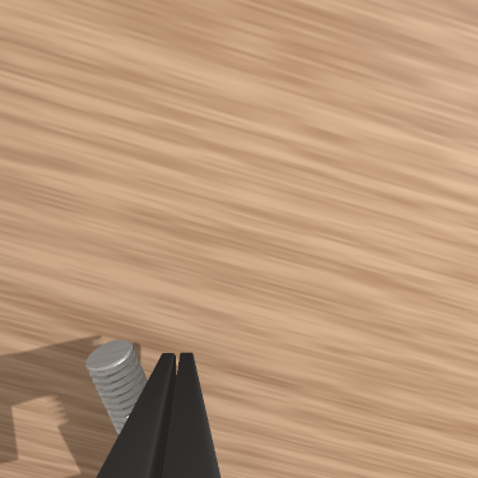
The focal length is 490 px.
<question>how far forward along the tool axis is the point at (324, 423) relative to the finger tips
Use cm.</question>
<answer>~0.9cm</answer>
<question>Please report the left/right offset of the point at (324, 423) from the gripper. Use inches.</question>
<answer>1.5in right</answer>
